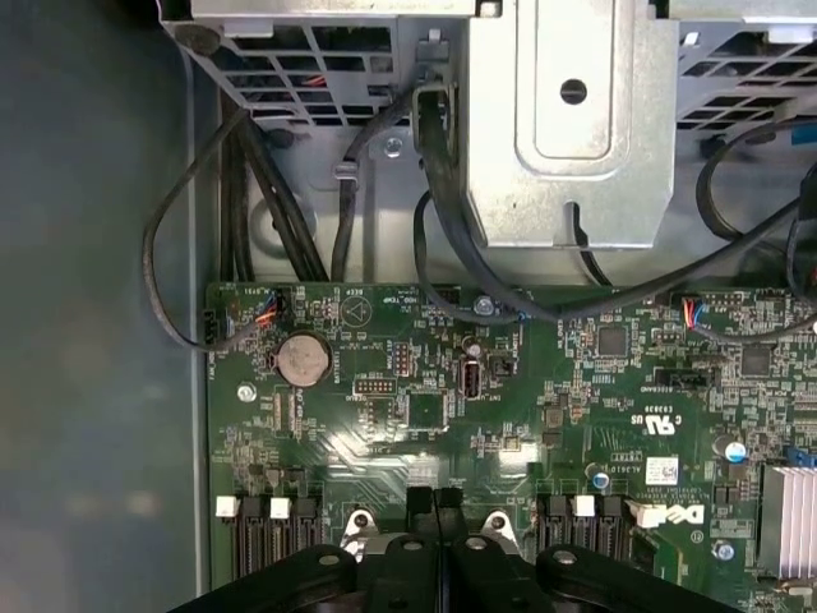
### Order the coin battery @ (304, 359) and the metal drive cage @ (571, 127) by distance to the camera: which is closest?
Going with the metal drive cage.

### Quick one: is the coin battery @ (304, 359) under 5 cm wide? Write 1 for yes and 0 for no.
1

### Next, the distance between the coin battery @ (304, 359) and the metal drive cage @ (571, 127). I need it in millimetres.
It comes to 127 mm.

